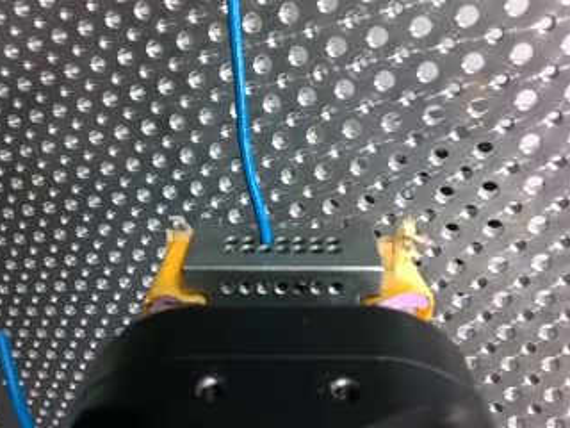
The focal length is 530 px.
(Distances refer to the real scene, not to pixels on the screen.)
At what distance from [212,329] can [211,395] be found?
0.01 metres

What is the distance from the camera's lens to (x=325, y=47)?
26.0 cm

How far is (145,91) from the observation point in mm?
304

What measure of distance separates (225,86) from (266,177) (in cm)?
5.4

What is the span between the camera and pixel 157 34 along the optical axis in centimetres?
28.7

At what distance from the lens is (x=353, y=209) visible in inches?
11.33

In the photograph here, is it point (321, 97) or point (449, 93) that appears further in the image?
point (321, 97)

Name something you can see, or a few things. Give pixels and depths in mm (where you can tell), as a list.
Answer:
- grey connector [282, 255]: 113 mm
- blue cable [244, 125]

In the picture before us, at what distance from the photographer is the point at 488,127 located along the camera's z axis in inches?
9.78

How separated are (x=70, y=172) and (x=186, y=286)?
26.5cm

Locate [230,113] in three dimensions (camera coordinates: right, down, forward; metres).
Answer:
(-0.030, -0.055, 0.291)

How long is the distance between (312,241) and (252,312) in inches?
1.33

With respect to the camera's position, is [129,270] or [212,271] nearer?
[212,271]

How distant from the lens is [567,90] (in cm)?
23.2

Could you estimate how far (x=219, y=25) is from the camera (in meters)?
0.27

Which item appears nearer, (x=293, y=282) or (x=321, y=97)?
(x=293, y=282)

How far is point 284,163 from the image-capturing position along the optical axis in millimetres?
291

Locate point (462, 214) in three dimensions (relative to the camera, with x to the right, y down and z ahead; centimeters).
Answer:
(8.9, 0.0, 26.9)
